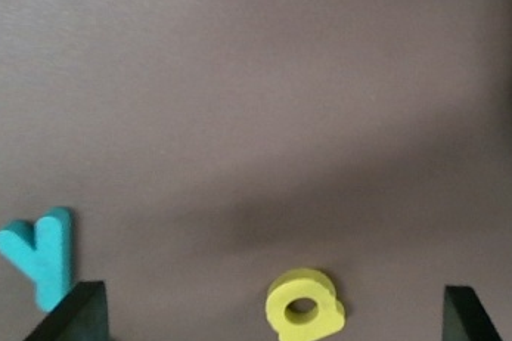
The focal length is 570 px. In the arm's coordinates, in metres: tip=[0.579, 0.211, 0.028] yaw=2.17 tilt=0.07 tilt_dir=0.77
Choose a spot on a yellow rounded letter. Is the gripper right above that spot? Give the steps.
Yellow rounded letter: pixel (304, 306)
Going straight down, the gripper lands at: (284, 244)
Offset right in the image: about 0.007 m
Offset up in the image: about -0.024 m
Image right, in the arm's axes = (cos(yaw), sin(yaw)) = (cos(2.17), sin(2.17)) = (-0.564, 0.826)
Image up, in the arm's axes = (-sin(yaw), cos(yaw)) = (-0.826, -0.564)
Move = offset right * image right + offset up * image up = 0.007 * (-0.564, 0.826) + (-0.024) * (-0.826, -0.564) = (0.016, 0.019) m
New position = tip + move = (0.579, 0.211) + (0.016, 0.019) = (0.595, 0.230) m
Distance to move = sqrt(0.016^2 + 0.019^2) = 0.025 m
Lined up (within 0.02 m)? 0.025 >= 0.02, so no
